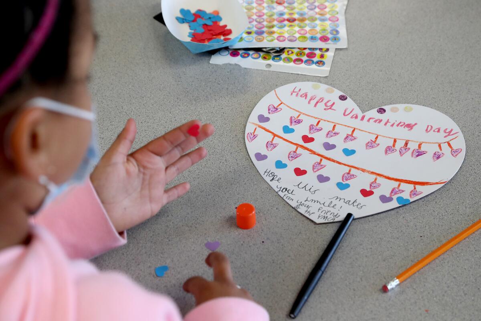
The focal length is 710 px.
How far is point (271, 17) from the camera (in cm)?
85.6
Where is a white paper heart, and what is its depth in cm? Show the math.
Position in the image: (352, 151)
Edge pixels: (246, 141), (461, 162)
Size in the image = √((461 - 246)² + (162 - 141)²) = 216 px
Physical size ≈ 21.1 cm
Depth = focal length · physical size / size in the image = 710 · 21.1 / 216 = 69.4 cm
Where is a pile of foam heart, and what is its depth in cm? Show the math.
Position in the image: (205, 26)
Edge pixels: (175, 17), (230, 38)
Size in the image = √((230 - 175)² + (38 - 17)²) = 59 px
Physical size ≈ 6.8 cm
Depth = focal length · physical size / size in the image = 710 · 6.8 / 59 = 81.8 cm
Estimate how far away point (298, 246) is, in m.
0.628
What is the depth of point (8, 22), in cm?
44.5
